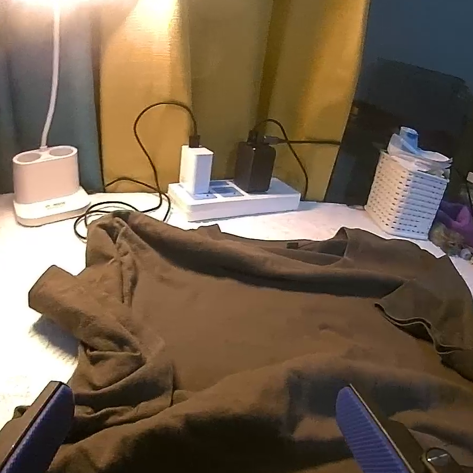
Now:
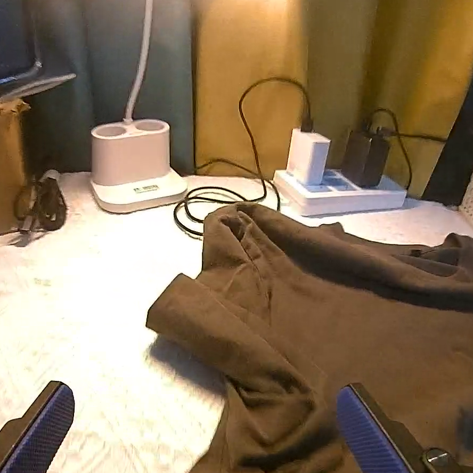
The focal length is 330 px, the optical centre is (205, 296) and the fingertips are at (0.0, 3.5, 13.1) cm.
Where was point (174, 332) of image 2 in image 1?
[45, 309]
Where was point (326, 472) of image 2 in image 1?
[147, 415]
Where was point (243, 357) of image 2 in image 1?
[86, 322]
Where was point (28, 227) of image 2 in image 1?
out of view
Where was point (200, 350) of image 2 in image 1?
[62, 322]
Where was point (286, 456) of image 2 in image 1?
[110, 398]
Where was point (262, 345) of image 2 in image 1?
[106, 316]
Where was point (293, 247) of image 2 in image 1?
[162, 245]
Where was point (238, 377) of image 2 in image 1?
[86, 340]
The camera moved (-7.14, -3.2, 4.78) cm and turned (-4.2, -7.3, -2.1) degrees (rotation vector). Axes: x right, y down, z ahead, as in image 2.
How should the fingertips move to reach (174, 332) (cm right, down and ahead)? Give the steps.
Match in image 1: (45, 309)
Lens distortion: too large to triangulate
Depth by eye ≈ 18.8 cm
Right of the camera = (x - centre x) · depth / focal length = (174 - 205) · 18.8 / 330 = -1.8 cm
Down from the camera = (y - centre y) · depth / focal length = (332 - 296) · 18.8 / 330 = 2.1 cm
Offset = (right, down, depth) - fingertips = (-1.8, 2.1, 18.8) - (0.0, 3.5, 13.1) = (-1.8, -1.4, 5.7) cm
Would the fingertips close on that exact spot? no
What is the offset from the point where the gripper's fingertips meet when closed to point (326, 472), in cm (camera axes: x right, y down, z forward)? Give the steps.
Match in image 1: (147, 415)
Lens distortion: too large to triangulate
Depth by eye ≈ 13.7 cm
Right of the camera ≈ 5.9 cm
Down from the camera ≈ 8.7 cm
Offset = (right, down, depth) - fingertips = (5.9, 8.7, 13.7) - (0.0, 3.5, 13.1) = (5.9, 5.2, 0.6) cm
Would the fingertips close on that exact spot? no
